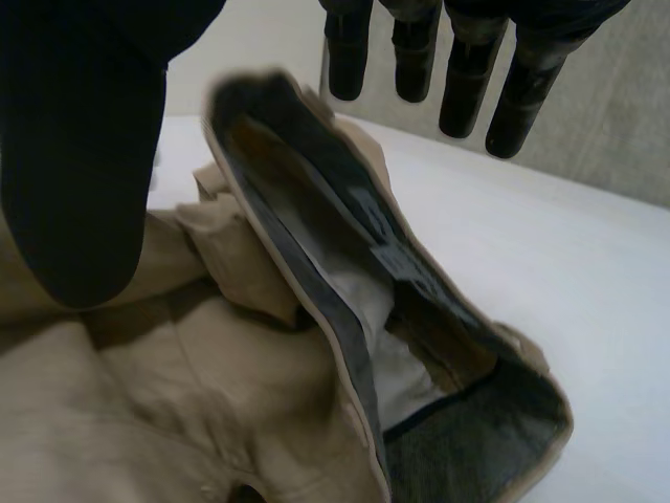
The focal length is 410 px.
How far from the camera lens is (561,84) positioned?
61.6cm

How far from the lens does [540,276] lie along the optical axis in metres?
0.372

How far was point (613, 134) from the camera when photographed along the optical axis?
1.924 ft

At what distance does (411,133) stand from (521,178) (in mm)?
262

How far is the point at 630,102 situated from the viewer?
1.849 ft

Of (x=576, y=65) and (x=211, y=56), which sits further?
(x=211, y=56)

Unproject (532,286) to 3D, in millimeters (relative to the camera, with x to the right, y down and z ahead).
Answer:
(175, 34, 358)

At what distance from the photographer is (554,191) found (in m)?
0.581

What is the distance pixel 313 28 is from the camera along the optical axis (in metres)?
0.864

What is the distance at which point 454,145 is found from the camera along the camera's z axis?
2.471 feet

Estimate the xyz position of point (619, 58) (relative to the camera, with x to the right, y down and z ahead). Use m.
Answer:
(0.395, -0.260, 0.560)

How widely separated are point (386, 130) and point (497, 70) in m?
0.228

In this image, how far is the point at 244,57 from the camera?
2.572ft

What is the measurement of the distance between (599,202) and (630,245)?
146 millimetres

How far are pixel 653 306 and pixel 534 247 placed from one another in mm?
110

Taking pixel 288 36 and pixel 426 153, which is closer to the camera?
pixel 426 153

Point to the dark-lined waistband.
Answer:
(361, 362)

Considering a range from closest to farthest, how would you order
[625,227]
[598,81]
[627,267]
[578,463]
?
[578,463] → [627,267] → [625,227] → [598,81]
